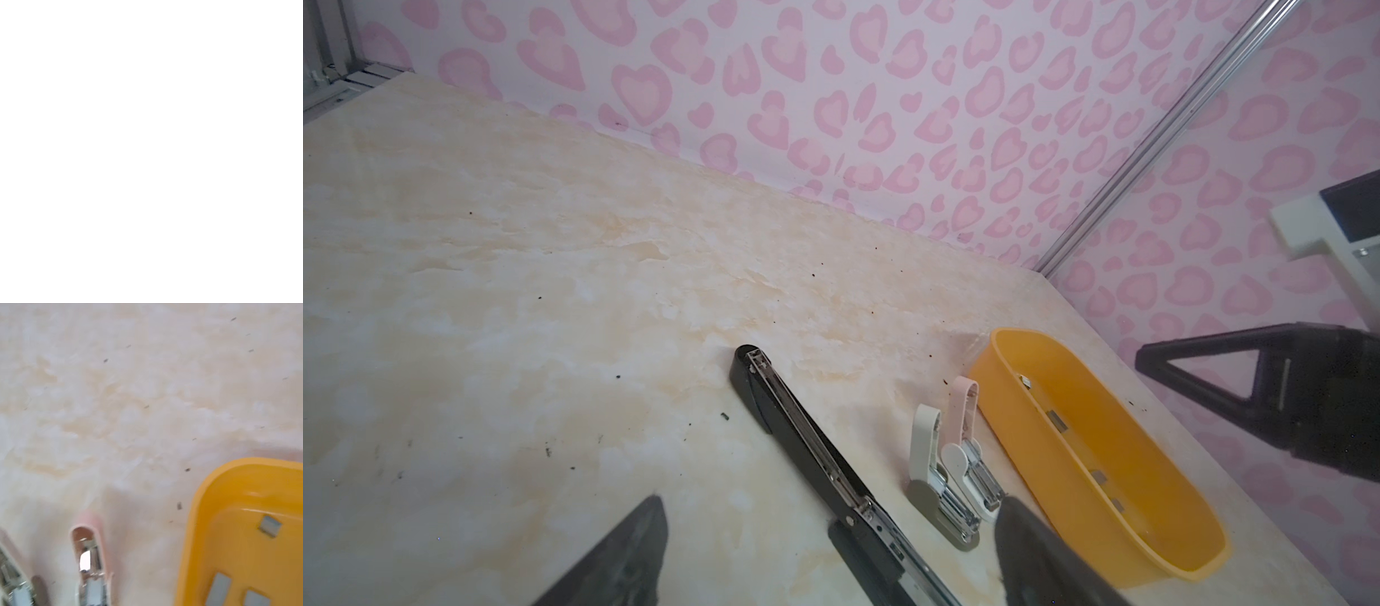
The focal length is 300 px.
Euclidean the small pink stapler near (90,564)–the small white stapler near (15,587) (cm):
6.1
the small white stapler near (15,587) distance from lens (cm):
22.4
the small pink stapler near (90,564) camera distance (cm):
22.2
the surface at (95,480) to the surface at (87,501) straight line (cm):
2.2
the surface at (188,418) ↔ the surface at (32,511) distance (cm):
18.2
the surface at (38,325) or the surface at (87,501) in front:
surface at (87,501)
